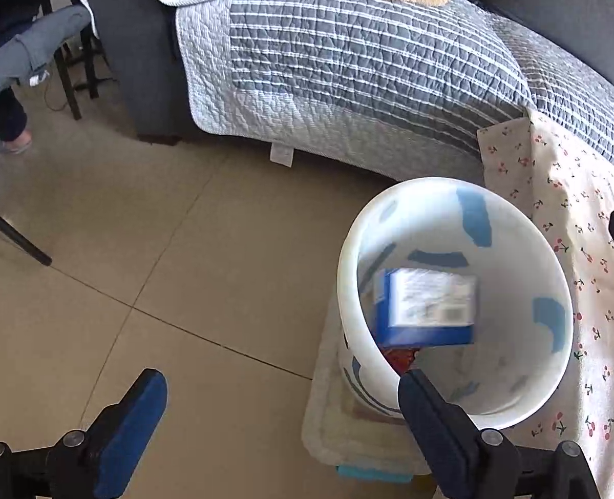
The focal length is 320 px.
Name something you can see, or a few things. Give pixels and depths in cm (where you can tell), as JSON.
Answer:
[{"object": "box", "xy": [422, 310]}, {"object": "white bin", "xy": [520, 402], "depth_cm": 14.3}, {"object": "floor", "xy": [192, 274], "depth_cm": 49.2}, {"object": "red wrapper", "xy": [399, 358]}]

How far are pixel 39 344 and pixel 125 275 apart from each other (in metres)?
0.22

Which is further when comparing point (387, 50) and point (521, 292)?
point (387, 50)

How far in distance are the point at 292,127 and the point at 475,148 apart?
0.947 feet

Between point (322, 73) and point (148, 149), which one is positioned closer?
point (322, 73)

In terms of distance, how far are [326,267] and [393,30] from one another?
37.8 cm

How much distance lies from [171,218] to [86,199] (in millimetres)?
239

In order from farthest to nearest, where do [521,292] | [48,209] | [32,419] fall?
[48,209]
[32,419]
[521,292]

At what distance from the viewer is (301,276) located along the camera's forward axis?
504 mm

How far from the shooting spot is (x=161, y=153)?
25.25 inches

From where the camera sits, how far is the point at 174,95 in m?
0.52

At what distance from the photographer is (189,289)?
478 mm

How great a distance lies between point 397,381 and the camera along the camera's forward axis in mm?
145

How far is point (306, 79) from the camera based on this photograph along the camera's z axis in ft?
1.36

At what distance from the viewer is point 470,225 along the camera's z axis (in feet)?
0.81

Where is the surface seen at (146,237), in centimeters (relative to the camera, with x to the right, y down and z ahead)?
(-29.2, -2.7, 52.2)

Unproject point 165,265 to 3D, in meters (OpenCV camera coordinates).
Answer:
(-0.240, 0.023, 0.497)

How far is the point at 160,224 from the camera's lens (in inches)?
21.25
